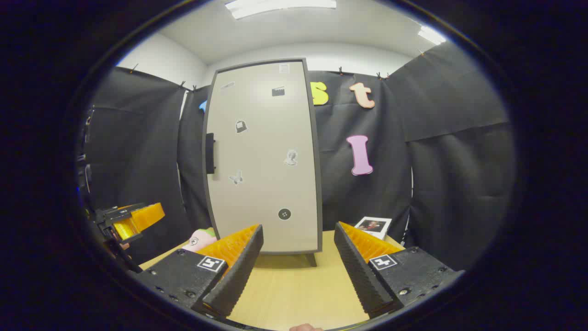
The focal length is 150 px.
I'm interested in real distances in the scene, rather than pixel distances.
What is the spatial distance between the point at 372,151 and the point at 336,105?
40.9cm

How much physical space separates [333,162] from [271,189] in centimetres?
54.8

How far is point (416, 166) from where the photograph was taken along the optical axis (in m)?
0.673

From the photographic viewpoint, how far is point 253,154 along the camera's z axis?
0.431 metres

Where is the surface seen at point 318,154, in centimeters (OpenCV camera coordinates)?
(6.7, -4.8, 41.8)

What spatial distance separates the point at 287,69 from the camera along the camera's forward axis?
424mm

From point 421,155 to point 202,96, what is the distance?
65.39 inches

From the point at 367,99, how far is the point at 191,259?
1122mm

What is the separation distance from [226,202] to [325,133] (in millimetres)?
719

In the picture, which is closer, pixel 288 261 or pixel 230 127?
pixel 230 127

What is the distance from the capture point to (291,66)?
424 millimetres

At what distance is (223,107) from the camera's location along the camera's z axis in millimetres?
437

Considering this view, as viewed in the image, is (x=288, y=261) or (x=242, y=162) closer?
(x=242, y=162)

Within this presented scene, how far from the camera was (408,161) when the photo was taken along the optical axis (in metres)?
0.773

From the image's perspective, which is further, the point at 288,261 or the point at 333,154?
the point at 333,154

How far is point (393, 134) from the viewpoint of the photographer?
31.21 inches

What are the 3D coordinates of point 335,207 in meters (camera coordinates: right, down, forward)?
(0.252, 0.274, 0.876)

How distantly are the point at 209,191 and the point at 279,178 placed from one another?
0.856 feet

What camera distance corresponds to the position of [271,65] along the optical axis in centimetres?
42.7

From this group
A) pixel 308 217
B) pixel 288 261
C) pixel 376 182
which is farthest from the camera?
pixel 376 182

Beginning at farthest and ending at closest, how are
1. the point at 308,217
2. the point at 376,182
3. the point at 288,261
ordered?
the point at 376,182, the point at 288,261, the point at 308,217

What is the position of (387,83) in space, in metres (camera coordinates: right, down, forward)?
(0.685, -0.718, 0.761)

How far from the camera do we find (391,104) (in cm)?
78.2
